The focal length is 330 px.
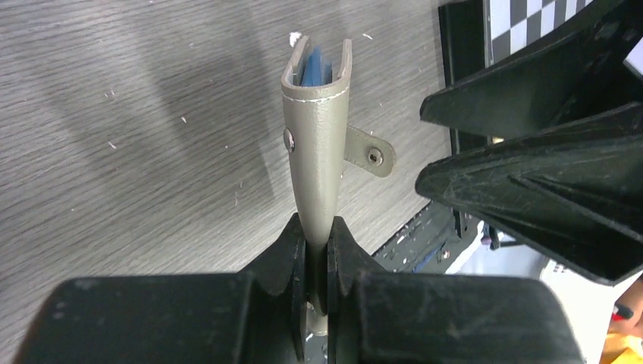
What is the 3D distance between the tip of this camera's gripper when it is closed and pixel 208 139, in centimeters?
7.7

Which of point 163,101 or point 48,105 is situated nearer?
point 48,105

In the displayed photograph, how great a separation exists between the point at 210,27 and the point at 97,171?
0.088m

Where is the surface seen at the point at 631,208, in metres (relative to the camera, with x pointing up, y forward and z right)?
(-0.009, 0.113, 0.108)

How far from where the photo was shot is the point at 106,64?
0.463ft

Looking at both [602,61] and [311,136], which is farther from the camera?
[602,61]

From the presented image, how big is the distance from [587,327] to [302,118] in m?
0.783

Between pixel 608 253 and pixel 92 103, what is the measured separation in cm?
21.8

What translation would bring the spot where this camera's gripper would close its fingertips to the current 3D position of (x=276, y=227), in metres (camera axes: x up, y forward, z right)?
(-0.011, 0.072, -0.027)

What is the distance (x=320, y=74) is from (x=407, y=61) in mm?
202

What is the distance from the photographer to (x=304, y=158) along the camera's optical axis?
90mm

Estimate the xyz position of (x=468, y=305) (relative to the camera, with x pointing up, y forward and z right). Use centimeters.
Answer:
(-1.2, 3.3, 1.5)

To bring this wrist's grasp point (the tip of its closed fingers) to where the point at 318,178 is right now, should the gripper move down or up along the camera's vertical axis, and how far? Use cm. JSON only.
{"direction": "up", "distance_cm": 2.0}

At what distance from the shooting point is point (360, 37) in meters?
0.232

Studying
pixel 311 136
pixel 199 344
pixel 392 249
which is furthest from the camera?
pixel 392 249

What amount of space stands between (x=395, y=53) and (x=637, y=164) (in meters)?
0.188

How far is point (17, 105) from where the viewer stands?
0.414ft

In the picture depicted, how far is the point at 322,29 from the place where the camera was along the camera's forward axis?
0.210m

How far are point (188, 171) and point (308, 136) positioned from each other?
0.365 feet

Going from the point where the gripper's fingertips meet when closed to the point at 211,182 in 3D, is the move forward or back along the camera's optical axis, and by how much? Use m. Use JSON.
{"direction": "forward", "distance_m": 0.035}

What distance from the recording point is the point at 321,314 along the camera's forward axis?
0.117 m

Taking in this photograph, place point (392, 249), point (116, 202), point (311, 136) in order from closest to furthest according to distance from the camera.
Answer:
1. point (311, 136)
2. point (116, 202)
3. point (392, 249)

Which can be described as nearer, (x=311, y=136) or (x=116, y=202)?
(x=311, y=136)

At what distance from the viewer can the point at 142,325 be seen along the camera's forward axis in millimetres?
31

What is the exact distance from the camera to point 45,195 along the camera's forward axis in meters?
0.138

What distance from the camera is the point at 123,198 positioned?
0.516 ft

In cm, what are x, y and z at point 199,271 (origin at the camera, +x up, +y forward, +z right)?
(-5.2, 19.2, -7.2)
